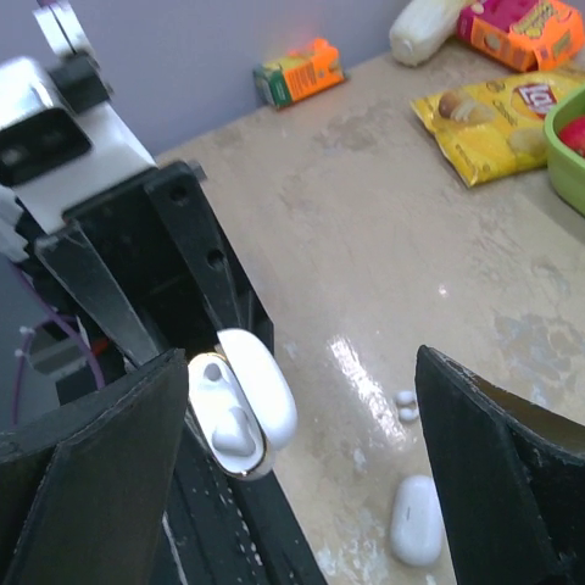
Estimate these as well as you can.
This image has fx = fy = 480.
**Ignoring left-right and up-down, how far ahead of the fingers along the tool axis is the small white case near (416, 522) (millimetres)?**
22 mm.

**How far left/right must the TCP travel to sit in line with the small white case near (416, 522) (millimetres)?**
Right by 88 mm.

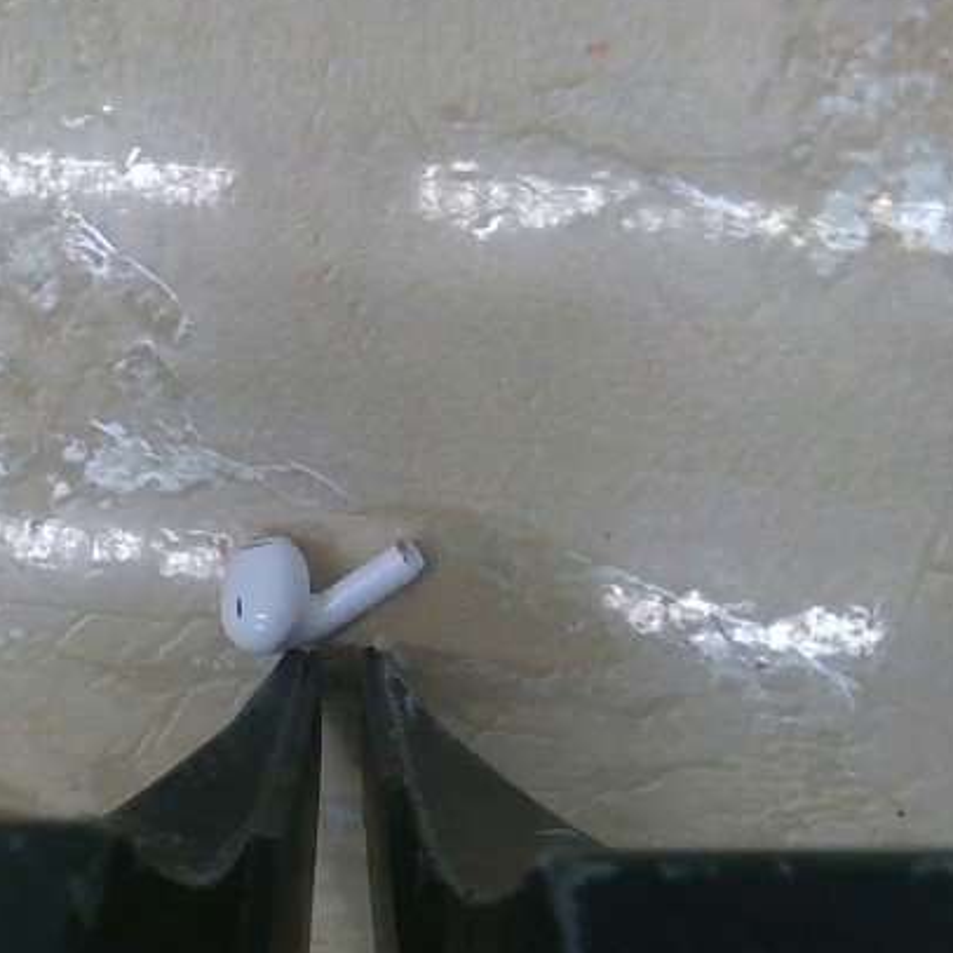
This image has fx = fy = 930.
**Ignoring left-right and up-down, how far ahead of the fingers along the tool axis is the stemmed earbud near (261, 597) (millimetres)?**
6 mm.

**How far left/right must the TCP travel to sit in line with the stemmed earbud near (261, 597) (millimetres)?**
Left by 12 mm.

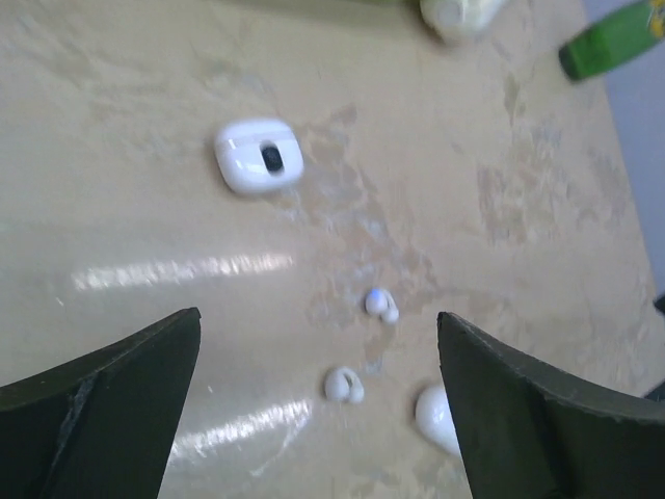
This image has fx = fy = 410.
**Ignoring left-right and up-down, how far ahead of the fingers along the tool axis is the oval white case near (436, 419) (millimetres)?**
19 mm.

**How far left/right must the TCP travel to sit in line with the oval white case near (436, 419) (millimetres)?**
Right by 76 mm.

